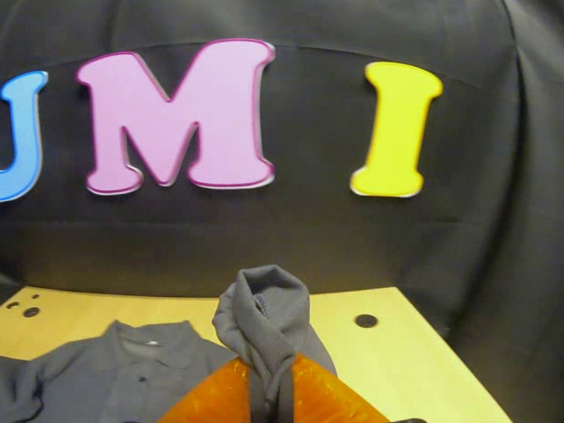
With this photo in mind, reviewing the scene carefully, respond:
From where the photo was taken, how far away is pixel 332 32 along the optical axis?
415 mm

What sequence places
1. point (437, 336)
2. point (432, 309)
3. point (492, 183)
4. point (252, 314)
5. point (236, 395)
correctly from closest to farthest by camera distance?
point (236, 395) < point (252, 314) < point (437, 336) < point (492, 183) < point (432, 309)

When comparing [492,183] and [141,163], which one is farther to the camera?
[492,183]

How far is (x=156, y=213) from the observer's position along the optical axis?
51.5 cm

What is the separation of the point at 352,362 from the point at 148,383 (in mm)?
347

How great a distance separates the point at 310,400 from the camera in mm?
87

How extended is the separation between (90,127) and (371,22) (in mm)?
555

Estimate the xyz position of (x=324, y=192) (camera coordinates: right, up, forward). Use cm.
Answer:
(8.0, 4.1, 53.9)

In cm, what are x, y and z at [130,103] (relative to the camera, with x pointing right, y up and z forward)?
(-25.3, 21.4, 41.7)

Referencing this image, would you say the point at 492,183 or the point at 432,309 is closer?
the point at 492,183

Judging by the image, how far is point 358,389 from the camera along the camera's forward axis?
0.36 metres

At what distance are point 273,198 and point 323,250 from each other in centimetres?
17.3

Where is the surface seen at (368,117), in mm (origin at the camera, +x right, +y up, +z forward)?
(159, 195, 487)

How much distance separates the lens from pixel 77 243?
52.8cm

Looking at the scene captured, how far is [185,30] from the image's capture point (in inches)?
15.04

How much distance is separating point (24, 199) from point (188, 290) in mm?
460

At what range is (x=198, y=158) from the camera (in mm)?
476

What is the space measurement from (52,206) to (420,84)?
797 mm

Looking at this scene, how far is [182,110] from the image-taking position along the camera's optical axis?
17.19 inches

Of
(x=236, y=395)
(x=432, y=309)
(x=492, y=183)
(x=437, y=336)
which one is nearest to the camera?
(x=236, y=395)

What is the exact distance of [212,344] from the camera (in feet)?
1.50

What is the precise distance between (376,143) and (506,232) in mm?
482

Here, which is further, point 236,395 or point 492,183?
point 492,183
